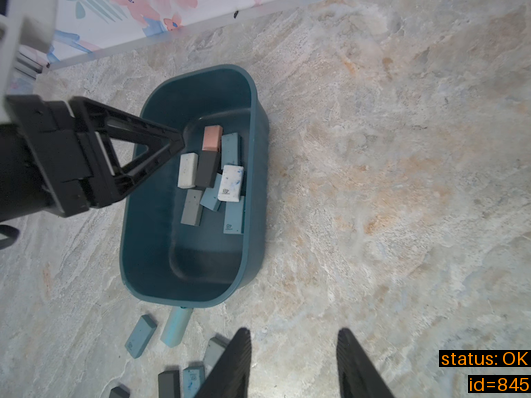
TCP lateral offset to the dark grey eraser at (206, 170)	left by 11.7 cm
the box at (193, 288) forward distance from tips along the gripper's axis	14.5 cm
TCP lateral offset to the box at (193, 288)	left by 12.2 cm
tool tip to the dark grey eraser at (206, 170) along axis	22.6 cm
